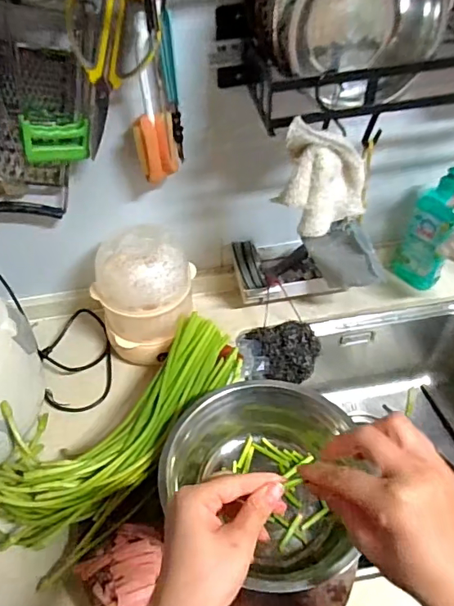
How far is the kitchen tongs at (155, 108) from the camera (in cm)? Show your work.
Edges: (135, 16), (166, 179)
Actual size: about 19.9 cm
Size in the image = sqrt((166 - 135)^2 + (179 - 16)^2) = 166 px
Focal length: about 490 px
Depth = focal length * actual size / size in the image = 490 * 19.9 / 166 = 58.7 cm
